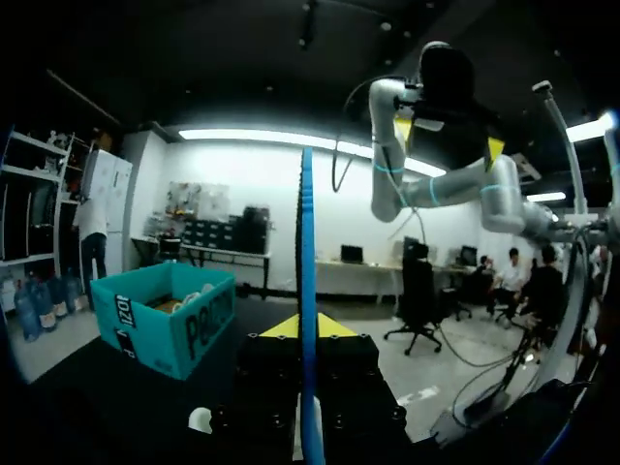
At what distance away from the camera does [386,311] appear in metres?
2.918

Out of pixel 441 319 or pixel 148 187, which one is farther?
pixel 148 187

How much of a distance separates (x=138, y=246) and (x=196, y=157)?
1.886 m

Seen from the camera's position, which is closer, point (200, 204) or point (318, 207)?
point (200, 204)

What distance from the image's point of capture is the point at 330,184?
3267mm

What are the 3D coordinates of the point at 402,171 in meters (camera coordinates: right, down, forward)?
(0.262, -0.187, 0.520)

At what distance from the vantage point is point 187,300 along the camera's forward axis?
471mm

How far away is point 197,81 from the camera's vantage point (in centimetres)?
219.8

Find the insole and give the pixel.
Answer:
[307,252]

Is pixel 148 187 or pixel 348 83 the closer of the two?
pixel 348 83

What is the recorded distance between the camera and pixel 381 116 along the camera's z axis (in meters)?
0.371

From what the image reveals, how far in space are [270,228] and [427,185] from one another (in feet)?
8.626

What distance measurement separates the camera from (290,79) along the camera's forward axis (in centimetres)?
238.9

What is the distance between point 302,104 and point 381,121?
3098mm

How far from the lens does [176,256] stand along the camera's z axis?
237.2cm

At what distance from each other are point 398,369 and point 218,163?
3.770 m

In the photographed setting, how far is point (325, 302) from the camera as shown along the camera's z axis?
318.9 cm

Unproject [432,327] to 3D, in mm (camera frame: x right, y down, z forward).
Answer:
(1528, 1128, 2053)
